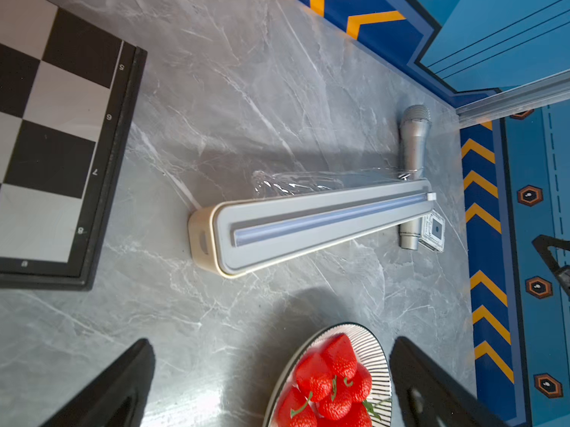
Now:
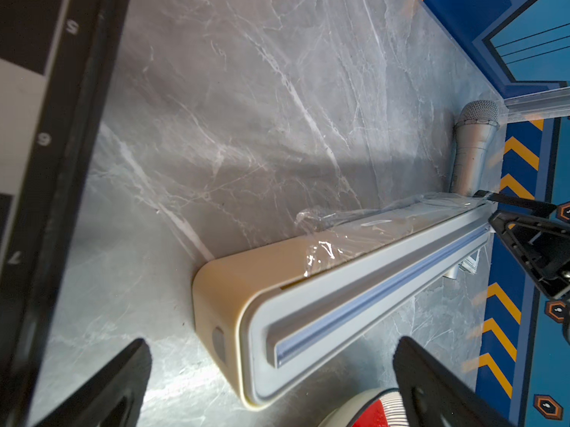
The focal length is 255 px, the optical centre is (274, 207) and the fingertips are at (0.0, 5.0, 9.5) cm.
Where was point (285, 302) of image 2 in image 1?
[241, 211]
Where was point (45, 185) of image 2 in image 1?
[109, 138]
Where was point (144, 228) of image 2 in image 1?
[156, 184]
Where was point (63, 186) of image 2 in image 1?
[117, 139]
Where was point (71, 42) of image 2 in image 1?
[121, 74]
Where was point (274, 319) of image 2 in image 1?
[235, 220]
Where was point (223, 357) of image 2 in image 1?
[205, 249]
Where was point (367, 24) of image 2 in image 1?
[305, 58]
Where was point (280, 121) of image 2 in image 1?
[244, 122]
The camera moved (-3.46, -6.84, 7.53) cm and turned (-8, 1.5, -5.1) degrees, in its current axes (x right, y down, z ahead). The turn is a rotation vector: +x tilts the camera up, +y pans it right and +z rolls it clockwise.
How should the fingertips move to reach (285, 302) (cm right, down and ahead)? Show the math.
In image 1: (241, 211)
Lens distortion: small
Without the rotation = (241, 211) rotated by (8, -1.5, 5.1) degrees = (235, 172)
Parallax in y = 172 - 302 = -130 px
Pixels from centre = 172 - 207 = -35 px
Depth = (focal length · move down - pixels from centre · move ahead) / parallax = (255 · (-6.84) - (-35) · 7.53) / (-130) = (-1744.2 - (-263.55)) / (-130) = -1480.65 / (-130) = 11.4 cm
Right of the camera ≈ 0.5 cm
Down from the camera ≈ 4.0 cm
From the fingertips = (right, down, depth) - fingertips = (0.5, 4.0, 11.4) - (0.0, 5.0, 9.5) = (0.5, -1.0, 1.9) cm
Would closing now pinch that exact spot? no
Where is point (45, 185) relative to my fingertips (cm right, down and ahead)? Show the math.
In image 1: (109, 138)
Lens distortion: small, but non-square pixels can throw off triangulation
Depth by eye ≈ 8.1 cm
Right of the camera = (x - centre x) · depth / focal length = (45 - 274) · 8.1 / 255 = -7.3 cm
Down from the camera = (y - centre y) · depth / focal length = (185 - 207) · 8.1 / 255 = -0.7 cm
From the fingertips = (right, down, depth) - fingertips = (-7.3, -0.7, 8.1) - (0.0, 5.0, 9.5) = (-7.3, -5.7, -1.4) cm
Would closing now pinch that exact spot? no
